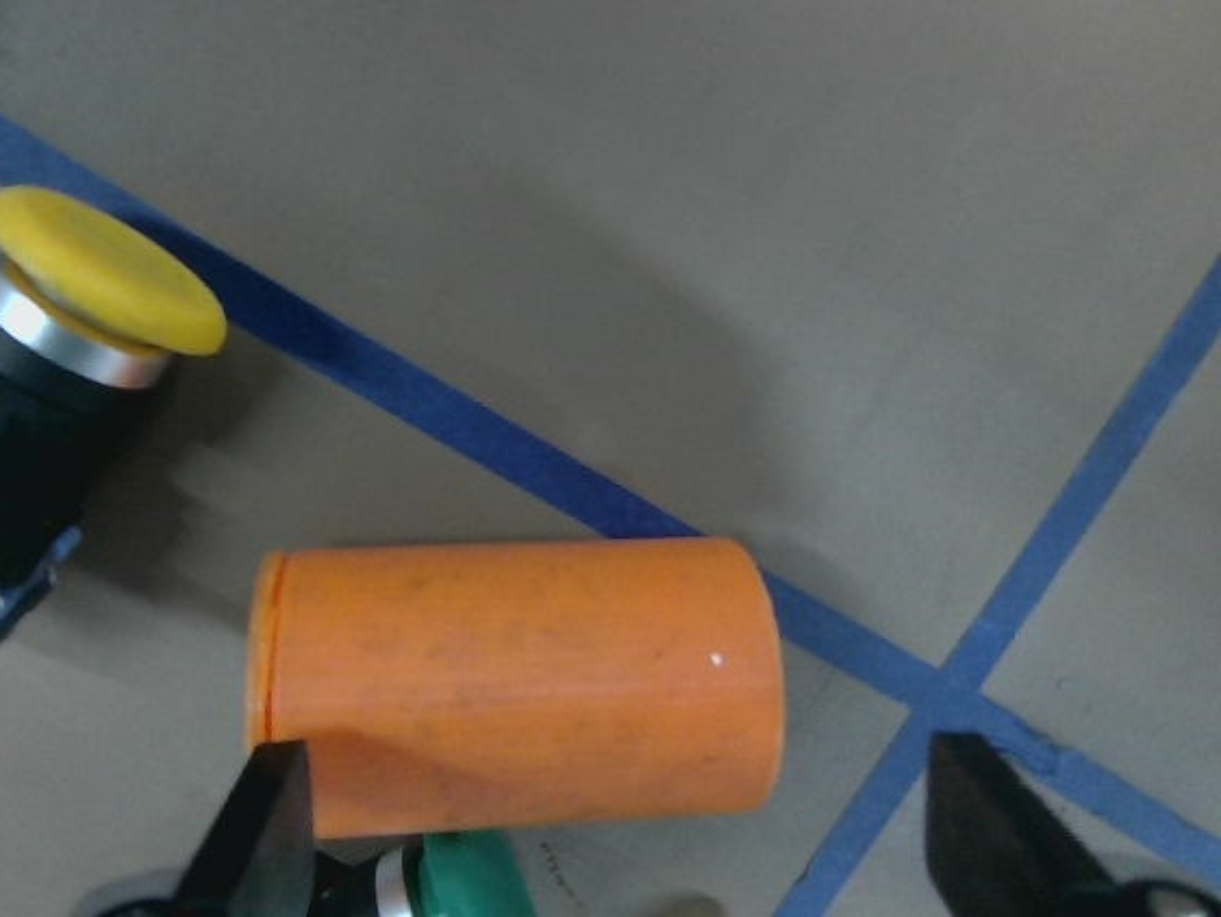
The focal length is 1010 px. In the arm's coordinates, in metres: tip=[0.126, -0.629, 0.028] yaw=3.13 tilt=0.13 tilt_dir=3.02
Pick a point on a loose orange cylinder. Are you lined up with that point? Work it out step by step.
Loose orange cylinder: at (513, 676)
Spot straight below the gripper: (609, 760)
Offset right in the image ≈ -0.016 m
Offset up in the image ≈ 0.018 m
Image right, in the arm's axes = (cos(yaw), sin(yaw)) = (cos(3.13), sin(3.13)) = (-1.000, 0.012)
Image up, in the arm's axes = (-sin(yaw), cos(yaw)) = (-0.012, -1.000)
Move = offset right × image right + offset up × image up = -0.016 × (-1.000, 0.012) + 0.018 × (-0.012, -1.000) = (0.016, -0.018) m
New position = tip + move = (0.126, -0.629) + (0.016, -0.018) = (0.142, -0.647) m
Distance to move = √(0.016² + (-0.018)²) = 0.024 m
Lined up (within 0.02 m)? 0.024 ≥ 0.02, so no
